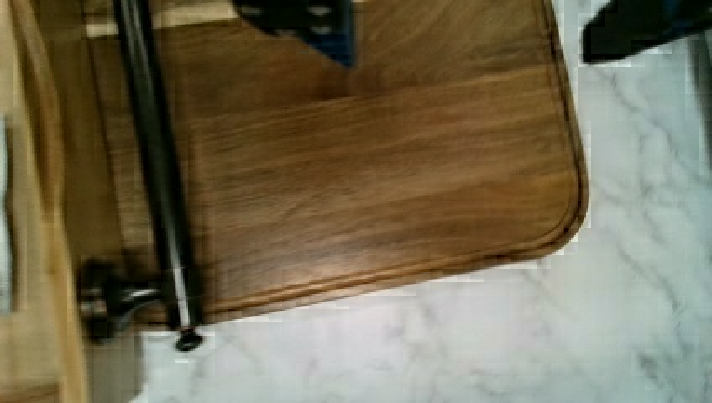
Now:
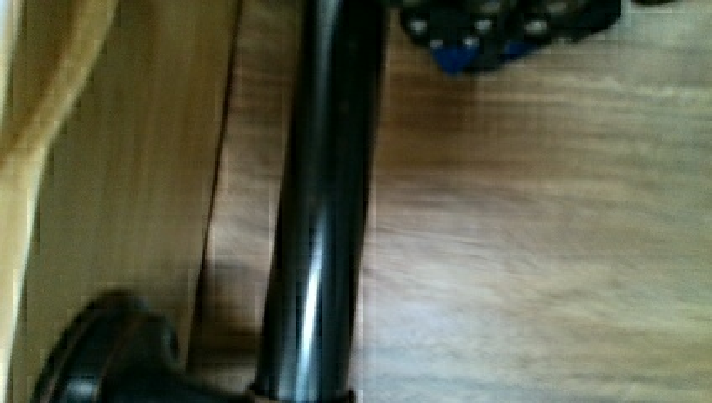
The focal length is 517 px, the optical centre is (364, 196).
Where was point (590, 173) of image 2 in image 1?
[293, 151]
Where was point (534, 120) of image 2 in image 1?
[261, 135]
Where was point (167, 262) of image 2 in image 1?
[106, 250]
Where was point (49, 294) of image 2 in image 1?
[73, 256]
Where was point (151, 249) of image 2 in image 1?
[98, 243]
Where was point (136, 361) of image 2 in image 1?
[110, 277]
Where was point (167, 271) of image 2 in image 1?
[107, 254]
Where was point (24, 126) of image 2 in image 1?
[47, 203]
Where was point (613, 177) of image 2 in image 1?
[303, 150]
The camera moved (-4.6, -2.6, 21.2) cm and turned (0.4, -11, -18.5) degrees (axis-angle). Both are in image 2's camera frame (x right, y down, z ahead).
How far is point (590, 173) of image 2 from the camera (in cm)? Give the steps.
Same point in image 1: (293, 151)
Lens distortion: small
With the camera's turn undone = (293, 151) rotated by (-0.4, 11, 18.5) degrees = (408, 151)
Parallax in x = 408 - 590 = -182 px
Pixels from centre = 408 - 364 = 44 px
Depth = (focal length × move right - pixels from centre × move ahead) / parallax = (517 × (-4.6) - 44 × 21.2) / (-182) = (-2378.2 - 932.8) / (-182) = -3311 / (-182) = 18.2 cm
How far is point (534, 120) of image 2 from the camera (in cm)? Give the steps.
Same point in image 1: (261, 135)
Lens distortion: small
With the camera's turn undone = (261, 135) rotated by (-0.4, 11, 18.5) degrees = (383, 126)
Parallax in x = 383 - 534 = -151 px
Pixels from centre = 383 - 364 = 19 px
Depth = (focal length × move right - pixels from centre × move ahead) / parallax = (517 × (-4.6) - 19 × 21.2) / (-151) = (-2378.2 - 402.8) / (-151) = -2781 / (-151) = 18.4 cm
